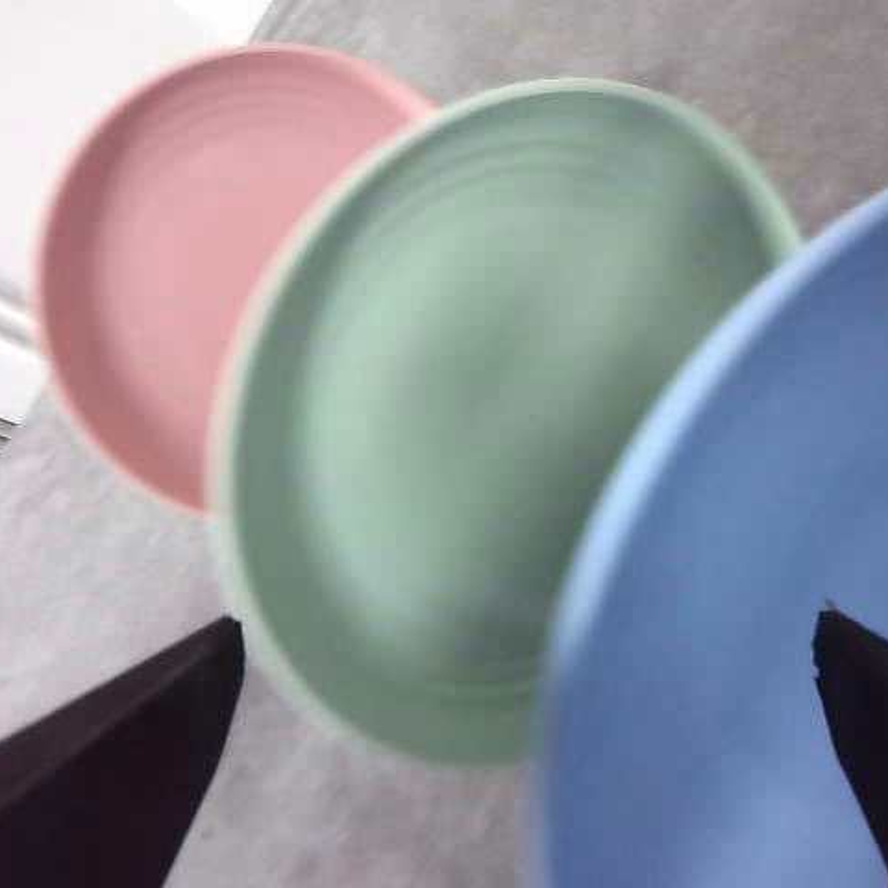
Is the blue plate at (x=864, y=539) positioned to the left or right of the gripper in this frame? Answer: right
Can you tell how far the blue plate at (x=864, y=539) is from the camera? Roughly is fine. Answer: roughly 166 mm
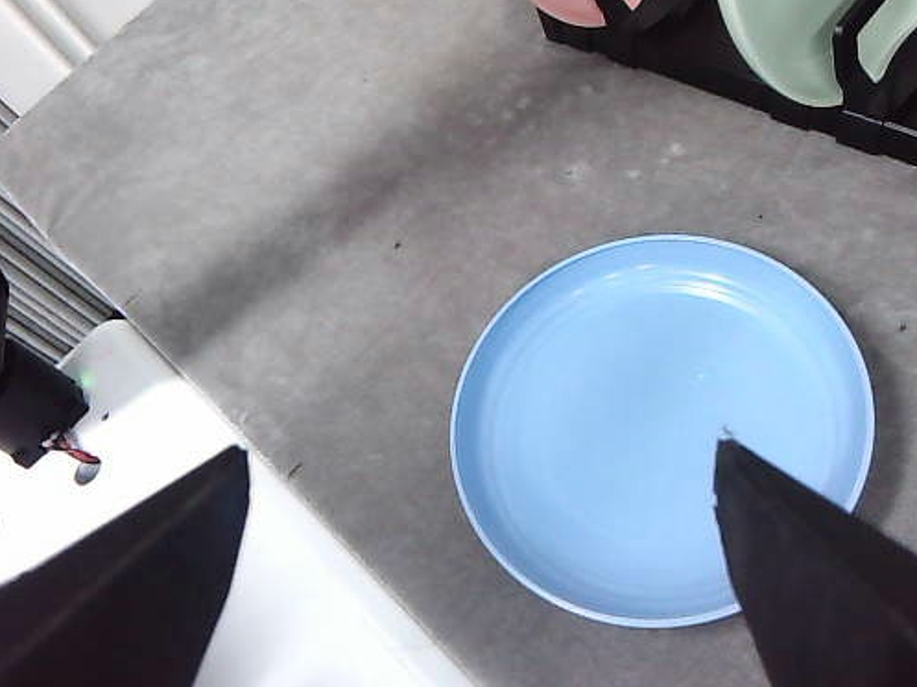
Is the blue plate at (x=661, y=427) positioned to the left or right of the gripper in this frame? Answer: right
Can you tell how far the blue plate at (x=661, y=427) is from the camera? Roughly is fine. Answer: roughly 411 mm
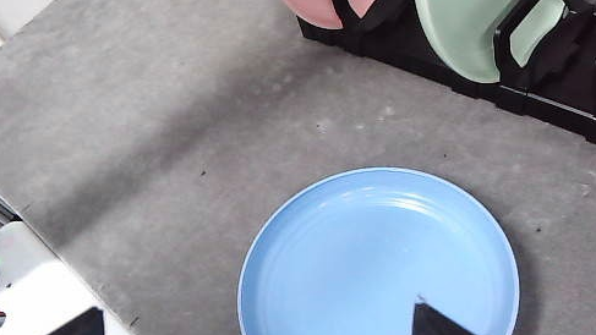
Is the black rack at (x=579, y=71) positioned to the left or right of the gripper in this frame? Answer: right
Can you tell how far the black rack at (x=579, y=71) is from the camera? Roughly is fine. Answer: roughly 453 mm
